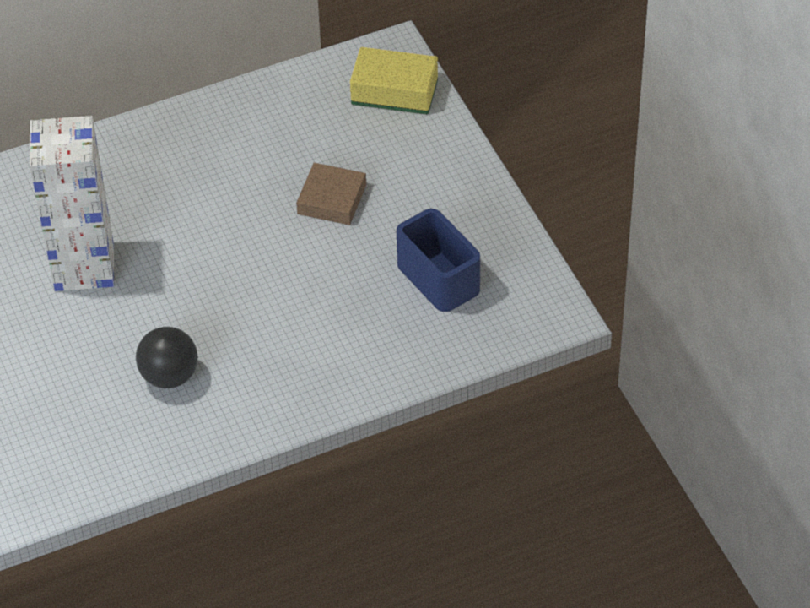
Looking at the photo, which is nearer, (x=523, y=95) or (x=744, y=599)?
(x=744, y=599)

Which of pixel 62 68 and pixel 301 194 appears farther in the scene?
pixel 62 68

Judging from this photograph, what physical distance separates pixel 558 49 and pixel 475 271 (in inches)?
64.96

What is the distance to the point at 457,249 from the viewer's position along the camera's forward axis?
2.728m

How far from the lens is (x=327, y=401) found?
264.4cm

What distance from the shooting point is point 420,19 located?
14.243 feet

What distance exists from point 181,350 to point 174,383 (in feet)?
0.124

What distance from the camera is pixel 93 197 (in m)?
2.636

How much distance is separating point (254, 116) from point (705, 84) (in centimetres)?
58.9

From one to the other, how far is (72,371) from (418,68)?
0.562 metres

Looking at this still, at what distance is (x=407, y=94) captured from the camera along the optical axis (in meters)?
2.891

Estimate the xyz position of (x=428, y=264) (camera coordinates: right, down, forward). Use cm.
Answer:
(2.5, -4.3, 268.7)

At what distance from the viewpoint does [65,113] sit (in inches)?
133.75

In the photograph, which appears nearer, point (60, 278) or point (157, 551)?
point (60, 278)

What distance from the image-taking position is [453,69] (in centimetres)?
426.0

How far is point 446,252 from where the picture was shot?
2.757 metres

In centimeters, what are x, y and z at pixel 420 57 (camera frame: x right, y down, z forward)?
(1.8, -29.1, 291.7)
